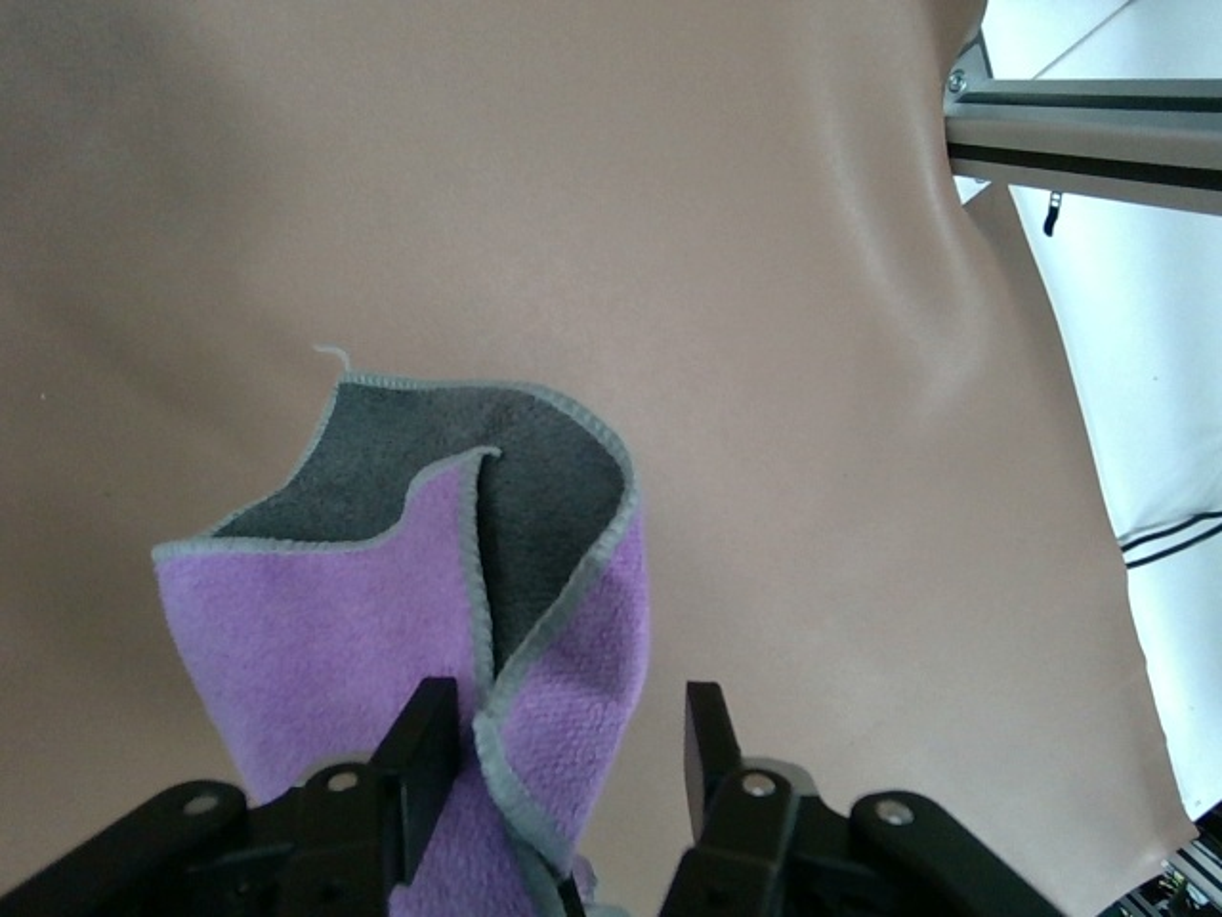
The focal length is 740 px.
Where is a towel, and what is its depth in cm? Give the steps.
Position in the image: (451, 533)
Edges: (178, 644), (646, 644)
Size in pixels = 646 − 178 = 468 px
Actual size ≈ 10.4 cm
Depth = focal length × actual size ÷ size in pixels = 740 × 10.4 ÷ 468 = 16.4 cm
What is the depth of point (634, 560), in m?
0.150
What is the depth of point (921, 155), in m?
0.421
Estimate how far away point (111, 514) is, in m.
0.358
